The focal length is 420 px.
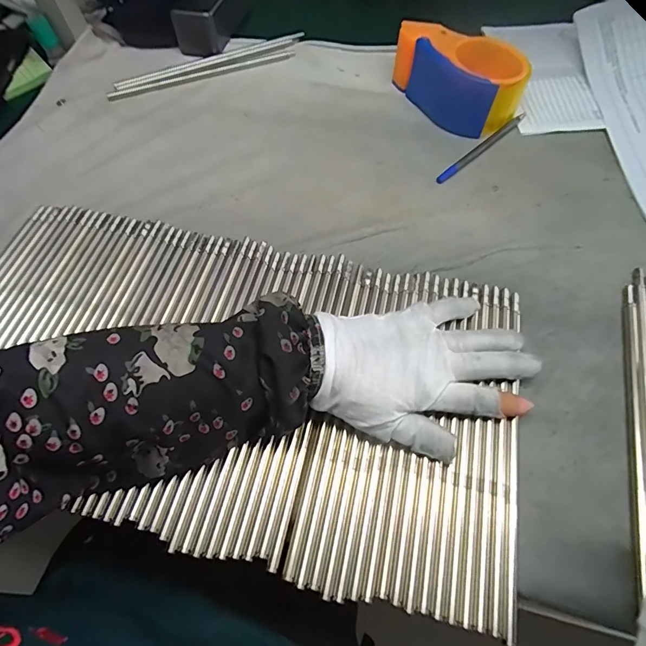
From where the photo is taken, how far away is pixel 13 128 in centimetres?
47.7

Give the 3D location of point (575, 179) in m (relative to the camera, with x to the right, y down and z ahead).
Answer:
(0.247, -0.141, 0.415)

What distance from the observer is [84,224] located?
0.401 meters

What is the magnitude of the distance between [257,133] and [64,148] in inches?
8.21

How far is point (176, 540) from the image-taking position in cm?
26.3

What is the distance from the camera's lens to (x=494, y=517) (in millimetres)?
263

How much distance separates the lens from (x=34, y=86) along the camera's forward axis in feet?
1.689

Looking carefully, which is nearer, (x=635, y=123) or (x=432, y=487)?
(x=432, y=487)

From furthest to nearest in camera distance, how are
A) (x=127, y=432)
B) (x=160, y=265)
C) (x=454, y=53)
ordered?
(x=454, y=53)
(x=160, y=265)
(x=127, y=432)

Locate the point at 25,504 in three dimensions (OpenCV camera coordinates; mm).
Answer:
(-153, 93, 218)

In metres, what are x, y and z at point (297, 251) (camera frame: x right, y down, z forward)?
(-0.022, -0.063, 0.375)

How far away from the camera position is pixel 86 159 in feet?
1.472

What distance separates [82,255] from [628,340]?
1.521ft

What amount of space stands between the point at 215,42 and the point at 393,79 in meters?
0.226

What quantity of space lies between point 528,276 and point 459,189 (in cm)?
11.0

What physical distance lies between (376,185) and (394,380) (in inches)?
8.80

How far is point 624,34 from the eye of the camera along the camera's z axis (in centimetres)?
47.4

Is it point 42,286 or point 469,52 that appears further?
point 469,52

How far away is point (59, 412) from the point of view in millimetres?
211

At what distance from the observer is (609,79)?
470 millimetres

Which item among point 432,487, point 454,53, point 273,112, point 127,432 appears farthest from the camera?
point 273,112

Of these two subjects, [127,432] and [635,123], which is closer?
[127,432]

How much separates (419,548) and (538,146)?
40.5cm
